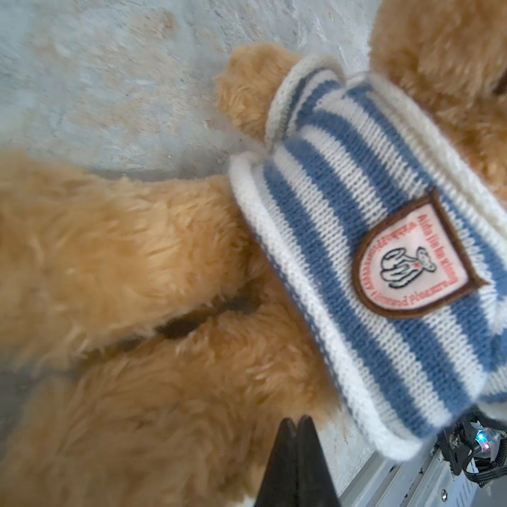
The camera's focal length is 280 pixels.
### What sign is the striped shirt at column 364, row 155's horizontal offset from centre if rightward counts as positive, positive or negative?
Positive

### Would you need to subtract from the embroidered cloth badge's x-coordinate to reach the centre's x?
Yes

